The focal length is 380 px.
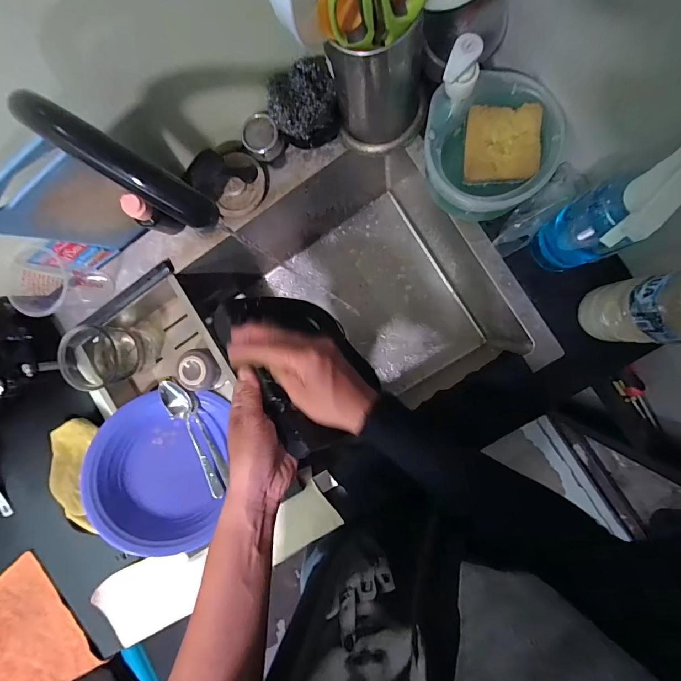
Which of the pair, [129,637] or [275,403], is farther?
[129,637]

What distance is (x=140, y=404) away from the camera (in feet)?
1.891

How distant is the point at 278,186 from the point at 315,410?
320mm

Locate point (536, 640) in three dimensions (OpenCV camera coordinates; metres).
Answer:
(0.111, 0.170, 0.215)

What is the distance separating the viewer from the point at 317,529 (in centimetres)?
52.4

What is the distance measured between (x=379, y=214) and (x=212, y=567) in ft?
1.929

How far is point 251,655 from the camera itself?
33.4cm

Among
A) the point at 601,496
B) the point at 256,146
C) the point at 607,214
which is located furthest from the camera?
the point at 601,496

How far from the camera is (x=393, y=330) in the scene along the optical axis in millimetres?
699

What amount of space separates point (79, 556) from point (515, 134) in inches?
32.82

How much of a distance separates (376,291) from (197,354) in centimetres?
33.7

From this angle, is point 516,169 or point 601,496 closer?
point 516,169

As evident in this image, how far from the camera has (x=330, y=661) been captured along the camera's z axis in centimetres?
29.0

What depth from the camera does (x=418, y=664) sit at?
0.233 m

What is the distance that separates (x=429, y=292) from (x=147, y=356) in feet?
1.609

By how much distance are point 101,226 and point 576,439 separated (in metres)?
1.515

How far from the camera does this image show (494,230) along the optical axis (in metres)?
0.482

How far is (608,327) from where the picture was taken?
39.8 cm

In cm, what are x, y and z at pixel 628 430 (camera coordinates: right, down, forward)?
(49.7, 15.5, 65.3)

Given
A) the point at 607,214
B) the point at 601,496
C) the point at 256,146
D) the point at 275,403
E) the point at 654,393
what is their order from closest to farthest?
the point at 607,214 < the point at 275,403 < the point at 256,146 < the point at 654,393 < the point at 601,496

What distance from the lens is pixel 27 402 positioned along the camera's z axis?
60.5 centimetres

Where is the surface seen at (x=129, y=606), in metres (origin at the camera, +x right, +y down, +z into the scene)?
(-0.332, 0.418, 0.595)
